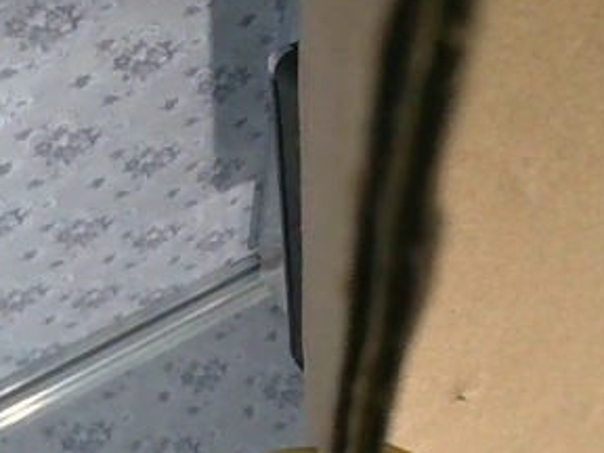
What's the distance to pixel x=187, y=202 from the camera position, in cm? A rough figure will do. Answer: ~74 cm
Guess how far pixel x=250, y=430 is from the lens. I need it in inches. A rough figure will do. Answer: ~33 in
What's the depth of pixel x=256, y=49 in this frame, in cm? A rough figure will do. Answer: ~63 cm
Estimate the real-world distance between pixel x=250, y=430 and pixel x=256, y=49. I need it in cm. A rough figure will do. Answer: ~39 cm
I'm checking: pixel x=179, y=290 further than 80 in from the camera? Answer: nope
